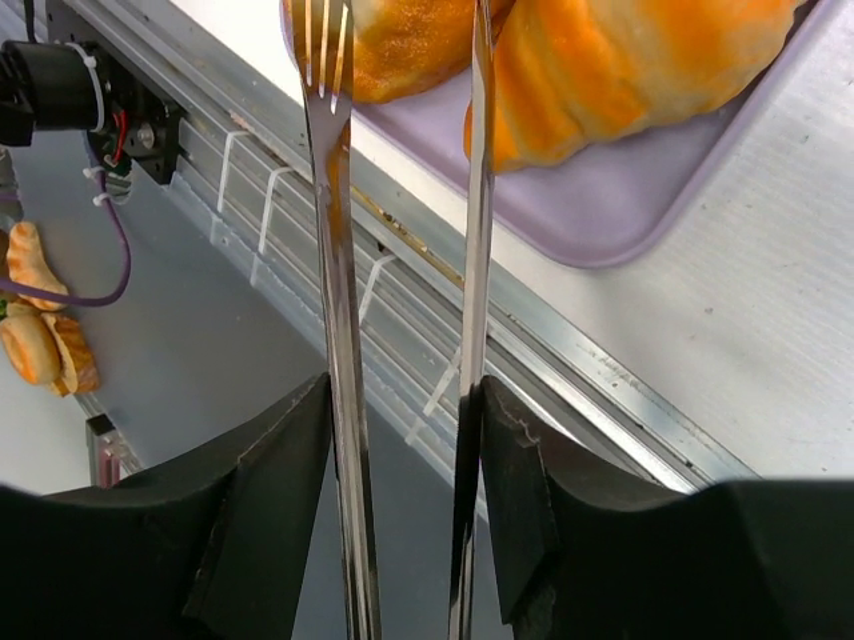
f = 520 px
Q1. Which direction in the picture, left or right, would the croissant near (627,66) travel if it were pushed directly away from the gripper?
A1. right

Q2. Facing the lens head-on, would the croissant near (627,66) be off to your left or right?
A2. left

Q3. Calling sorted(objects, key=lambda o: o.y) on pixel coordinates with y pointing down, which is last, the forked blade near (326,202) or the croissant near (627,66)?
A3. the forked blade

